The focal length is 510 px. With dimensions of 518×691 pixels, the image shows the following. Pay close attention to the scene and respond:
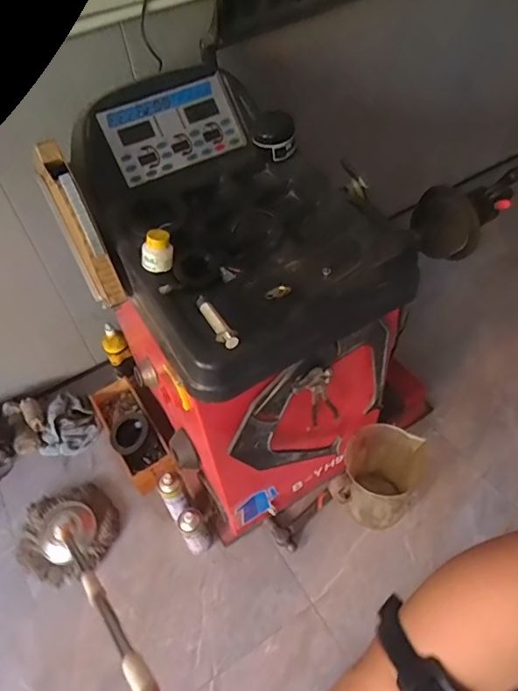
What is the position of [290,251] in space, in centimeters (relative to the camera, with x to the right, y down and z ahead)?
(5.6, -16.9, 90.8)

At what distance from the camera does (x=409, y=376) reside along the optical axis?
4.942ft

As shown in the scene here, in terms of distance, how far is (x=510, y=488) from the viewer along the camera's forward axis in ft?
4.514

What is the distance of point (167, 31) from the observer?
1.138 m

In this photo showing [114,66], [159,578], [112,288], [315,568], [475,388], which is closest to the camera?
[112,288]

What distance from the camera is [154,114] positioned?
1.002 metres

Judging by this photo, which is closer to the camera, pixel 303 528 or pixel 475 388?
pixel 303 528

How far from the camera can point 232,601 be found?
1225mm

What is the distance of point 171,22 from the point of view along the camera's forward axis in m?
1.136

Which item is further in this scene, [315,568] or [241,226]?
[315,568]

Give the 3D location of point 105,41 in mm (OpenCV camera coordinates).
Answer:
(-344, -681, 1133)

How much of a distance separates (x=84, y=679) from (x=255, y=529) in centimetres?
49.8

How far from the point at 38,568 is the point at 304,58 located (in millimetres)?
1906

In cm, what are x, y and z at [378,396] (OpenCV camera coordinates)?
(27.9, 12.0, 118.2)

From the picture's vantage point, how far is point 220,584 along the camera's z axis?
4.100ft

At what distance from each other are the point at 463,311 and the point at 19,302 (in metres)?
1.389

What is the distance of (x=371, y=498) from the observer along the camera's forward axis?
1148mm

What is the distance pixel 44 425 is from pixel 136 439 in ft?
1.004

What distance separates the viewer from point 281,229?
36.56 inches

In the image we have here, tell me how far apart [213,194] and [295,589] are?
0.934 metres

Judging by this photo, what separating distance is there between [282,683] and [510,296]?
1.396 meters

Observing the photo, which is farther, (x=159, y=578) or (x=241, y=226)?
(x=159, y=578)

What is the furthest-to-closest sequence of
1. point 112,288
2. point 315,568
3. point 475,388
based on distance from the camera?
point 475,388 → point 315,568 → point 112,288
